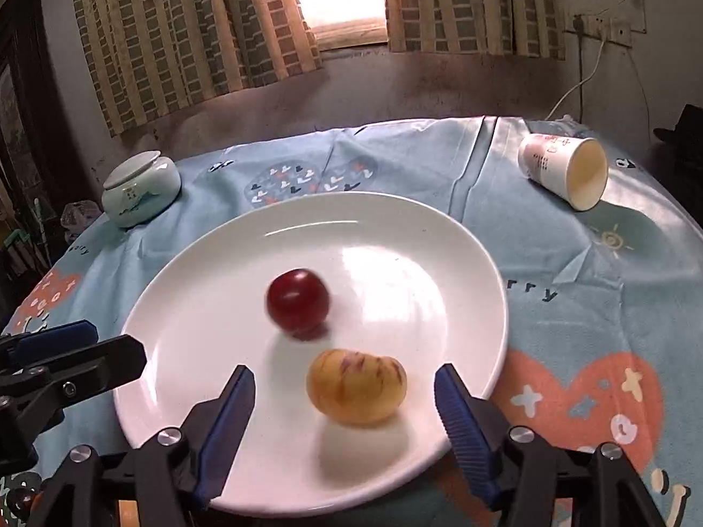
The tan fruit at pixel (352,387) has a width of 1.8 inches.
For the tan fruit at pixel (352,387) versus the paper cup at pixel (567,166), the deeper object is the paper cup.
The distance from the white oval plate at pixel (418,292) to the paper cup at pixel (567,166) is 7.1 inches.
